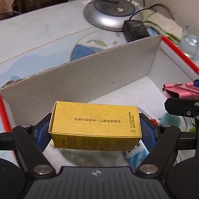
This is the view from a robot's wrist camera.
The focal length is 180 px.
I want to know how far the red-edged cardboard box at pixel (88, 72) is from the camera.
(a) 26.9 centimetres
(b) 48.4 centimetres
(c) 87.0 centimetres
a
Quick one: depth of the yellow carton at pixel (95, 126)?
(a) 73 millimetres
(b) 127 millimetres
b
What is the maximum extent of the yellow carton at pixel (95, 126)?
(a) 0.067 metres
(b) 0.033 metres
a
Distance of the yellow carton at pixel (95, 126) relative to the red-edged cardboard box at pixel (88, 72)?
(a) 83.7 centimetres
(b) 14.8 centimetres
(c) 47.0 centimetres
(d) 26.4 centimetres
b
